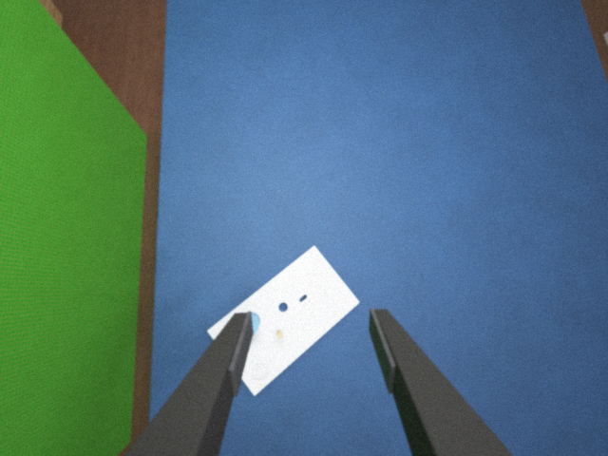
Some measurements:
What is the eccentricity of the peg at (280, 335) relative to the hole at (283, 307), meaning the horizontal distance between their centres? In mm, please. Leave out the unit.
34
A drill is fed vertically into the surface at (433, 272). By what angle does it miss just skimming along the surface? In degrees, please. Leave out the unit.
90
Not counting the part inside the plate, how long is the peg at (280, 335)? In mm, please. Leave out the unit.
26
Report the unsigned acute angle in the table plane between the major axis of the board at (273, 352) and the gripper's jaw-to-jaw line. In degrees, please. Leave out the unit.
37
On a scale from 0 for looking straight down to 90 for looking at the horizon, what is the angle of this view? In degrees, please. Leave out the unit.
14
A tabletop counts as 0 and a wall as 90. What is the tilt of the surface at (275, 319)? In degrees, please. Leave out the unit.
0
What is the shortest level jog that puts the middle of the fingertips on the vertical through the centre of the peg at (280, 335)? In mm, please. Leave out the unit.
42
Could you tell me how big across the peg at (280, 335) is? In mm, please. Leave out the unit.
9
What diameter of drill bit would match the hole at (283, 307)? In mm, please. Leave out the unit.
15
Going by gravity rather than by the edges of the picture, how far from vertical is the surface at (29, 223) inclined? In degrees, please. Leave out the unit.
0
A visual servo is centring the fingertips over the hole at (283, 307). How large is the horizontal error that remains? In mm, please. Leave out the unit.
8
